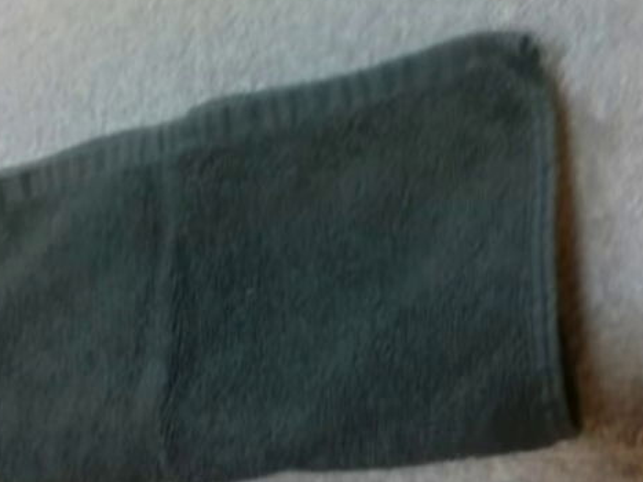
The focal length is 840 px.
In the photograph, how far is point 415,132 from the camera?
287 millimetres

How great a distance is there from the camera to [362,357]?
0.923 feet

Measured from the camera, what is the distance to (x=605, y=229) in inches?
10.23

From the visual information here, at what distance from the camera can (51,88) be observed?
395 mm

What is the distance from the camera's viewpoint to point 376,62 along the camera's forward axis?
31.1 centimetres

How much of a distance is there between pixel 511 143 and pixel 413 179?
0.035 meters

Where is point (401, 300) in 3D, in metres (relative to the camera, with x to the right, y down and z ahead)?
(0.027, 0.020, 0.279)

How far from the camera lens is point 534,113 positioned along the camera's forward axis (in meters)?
0.270

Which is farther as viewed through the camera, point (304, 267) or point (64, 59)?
point (64, 59)

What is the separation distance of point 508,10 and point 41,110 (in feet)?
0.725

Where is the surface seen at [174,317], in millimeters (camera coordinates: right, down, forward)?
(-57, 30, 329)

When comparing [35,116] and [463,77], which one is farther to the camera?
[35,116]

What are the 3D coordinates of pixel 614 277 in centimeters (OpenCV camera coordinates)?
(9.1, 1.1, 25.6)

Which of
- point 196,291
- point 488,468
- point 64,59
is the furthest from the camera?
point 64,59

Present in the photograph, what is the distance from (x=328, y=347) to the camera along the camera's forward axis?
290 millimetres

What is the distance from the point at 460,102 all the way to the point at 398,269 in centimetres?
6.0

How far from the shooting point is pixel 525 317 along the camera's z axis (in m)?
0.259

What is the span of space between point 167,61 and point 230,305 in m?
0.114

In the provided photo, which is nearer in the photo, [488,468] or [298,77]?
[488,468]

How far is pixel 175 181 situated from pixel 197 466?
0.364ft

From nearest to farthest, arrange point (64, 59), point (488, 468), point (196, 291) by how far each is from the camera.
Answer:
1. point (488, 468)
2. point (196, 291)
3. point (64, 59)

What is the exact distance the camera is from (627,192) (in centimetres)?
25.8

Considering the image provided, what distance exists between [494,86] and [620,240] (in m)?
0.065
